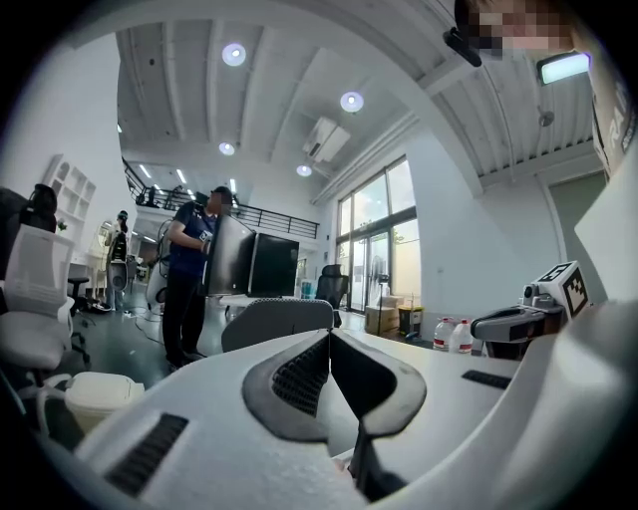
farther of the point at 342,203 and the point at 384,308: the point at 342,203
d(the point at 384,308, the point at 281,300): 280 cm
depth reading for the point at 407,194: 335 cm
